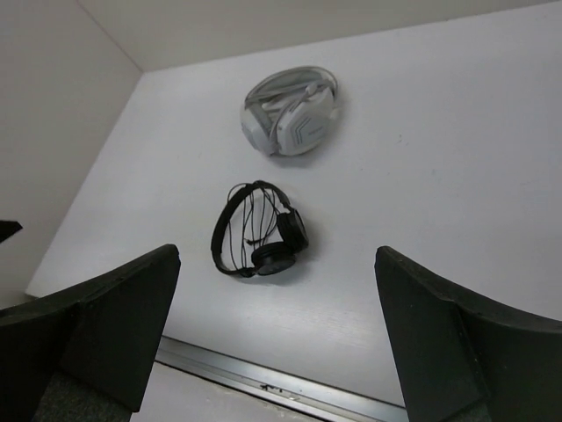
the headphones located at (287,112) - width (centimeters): 17.3
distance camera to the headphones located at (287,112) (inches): 23.4
